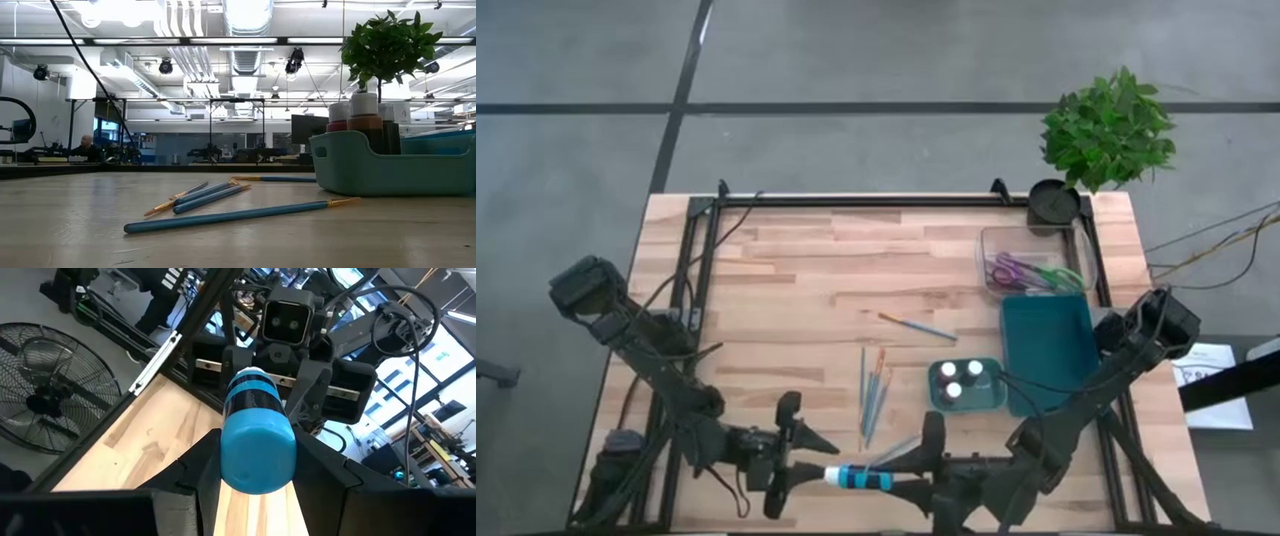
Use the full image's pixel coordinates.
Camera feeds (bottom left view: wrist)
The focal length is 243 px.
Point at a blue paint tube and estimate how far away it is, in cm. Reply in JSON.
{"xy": [257, 438], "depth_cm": 8.7}
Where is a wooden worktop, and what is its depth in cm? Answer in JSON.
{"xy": [161, 439], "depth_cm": 41.6}
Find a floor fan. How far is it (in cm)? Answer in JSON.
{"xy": [51, 390], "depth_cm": 89.0}
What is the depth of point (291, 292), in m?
0.232
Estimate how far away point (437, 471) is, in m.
2.956
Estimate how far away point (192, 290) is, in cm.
148.8
